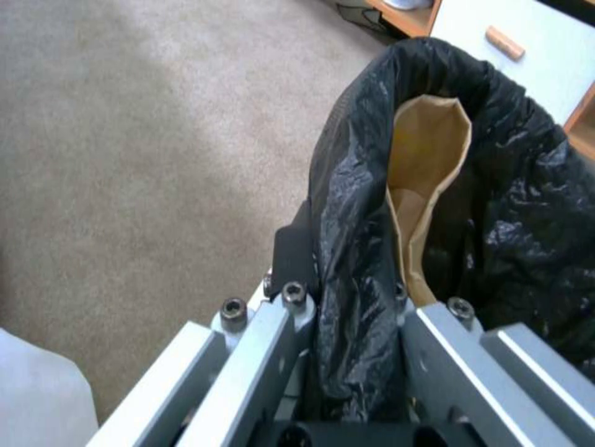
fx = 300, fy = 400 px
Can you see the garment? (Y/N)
N.

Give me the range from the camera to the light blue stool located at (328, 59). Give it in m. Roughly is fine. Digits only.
No light blue stool visible.

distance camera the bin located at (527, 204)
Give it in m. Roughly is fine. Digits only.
0.19

